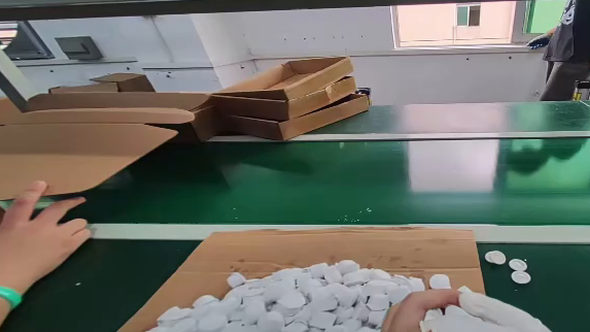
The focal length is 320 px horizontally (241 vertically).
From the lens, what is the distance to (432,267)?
37.6cm

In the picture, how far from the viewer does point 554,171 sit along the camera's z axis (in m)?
2.187

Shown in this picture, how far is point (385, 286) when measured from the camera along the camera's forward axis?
32.4 centimetres

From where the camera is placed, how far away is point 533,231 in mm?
367

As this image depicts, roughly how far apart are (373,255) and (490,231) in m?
0.168

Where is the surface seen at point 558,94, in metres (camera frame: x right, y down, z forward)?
(1.327, -0.498, 1.327)

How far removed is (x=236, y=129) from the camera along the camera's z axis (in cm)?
113.8

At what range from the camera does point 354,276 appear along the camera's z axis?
0.355m

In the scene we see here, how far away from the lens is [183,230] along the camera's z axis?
604 mm

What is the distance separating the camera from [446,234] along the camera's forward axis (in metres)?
0.405

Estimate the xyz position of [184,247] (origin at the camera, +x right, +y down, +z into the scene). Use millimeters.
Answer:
(-151, 160, 580)

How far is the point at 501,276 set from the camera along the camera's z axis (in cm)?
33.4

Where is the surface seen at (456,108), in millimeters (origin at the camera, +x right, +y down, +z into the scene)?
(614, -306, 1143)
